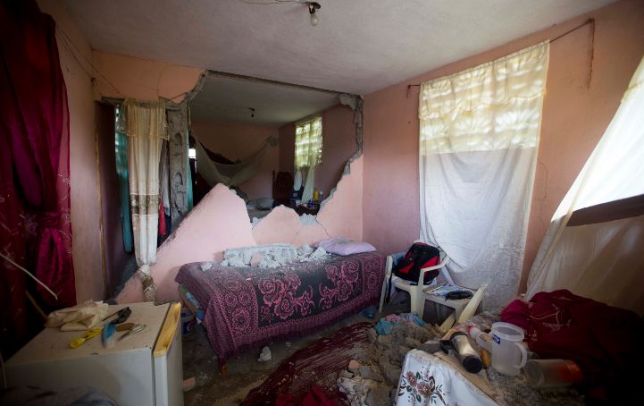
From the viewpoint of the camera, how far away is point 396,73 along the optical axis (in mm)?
2927

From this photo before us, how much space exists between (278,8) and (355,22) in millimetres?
535

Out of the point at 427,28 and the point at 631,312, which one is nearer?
the point at 631,312

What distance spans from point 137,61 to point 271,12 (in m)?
1.54

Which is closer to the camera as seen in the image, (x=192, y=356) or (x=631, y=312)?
(x=631, y=312)

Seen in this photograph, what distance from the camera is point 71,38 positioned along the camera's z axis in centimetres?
184

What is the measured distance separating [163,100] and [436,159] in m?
2.70

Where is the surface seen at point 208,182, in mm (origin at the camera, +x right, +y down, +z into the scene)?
(-1507, -270, 3707)

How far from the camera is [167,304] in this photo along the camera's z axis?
142cm

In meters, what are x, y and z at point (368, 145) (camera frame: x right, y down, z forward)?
(0.62, -0.78, 3.73)

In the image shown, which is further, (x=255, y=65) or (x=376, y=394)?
(x=255, y=65)

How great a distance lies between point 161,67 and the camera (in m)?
2.64

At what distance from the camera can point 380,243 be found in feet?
11.9

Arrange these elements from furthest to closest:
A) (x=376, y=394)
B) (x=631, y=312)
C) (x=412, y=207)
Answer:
1. (x=412, y=207)
2. (x=376, y=394)
3. (x=631, y=312)

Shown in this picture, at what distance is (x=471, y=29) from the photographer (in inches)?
80.2

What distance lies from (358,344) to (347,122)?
2920mm

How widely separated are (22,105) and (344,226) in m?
3.23

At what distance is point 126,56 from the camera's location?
2.50 metres

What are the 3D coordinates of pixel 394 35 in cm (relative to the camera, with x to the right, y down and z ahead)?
(55, -127, 211)

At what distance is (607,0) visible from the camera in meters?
1.69

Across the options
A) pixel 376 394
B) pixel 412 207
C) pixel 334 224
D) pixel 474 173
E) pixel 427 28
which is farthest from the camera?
pixel 334 224

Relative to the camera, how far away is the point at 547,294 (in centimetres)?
143

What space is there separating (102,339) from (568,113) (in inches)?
116
